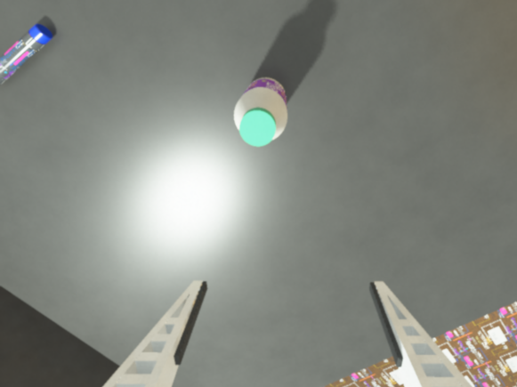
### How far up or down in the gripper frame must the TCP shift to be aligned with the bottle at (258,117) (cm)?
I'd say 5.5 centimetres up.

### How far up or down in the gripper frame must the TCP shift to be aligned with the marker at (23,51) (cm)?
I'd say 10.9 centimetres up.

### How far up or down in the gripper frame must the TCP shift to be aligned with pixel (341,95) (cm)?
I'd say 5.8 centimetres up.

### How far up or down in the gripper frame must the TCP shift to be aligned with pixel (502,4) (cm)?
I'd say 15.9 centimetres up.

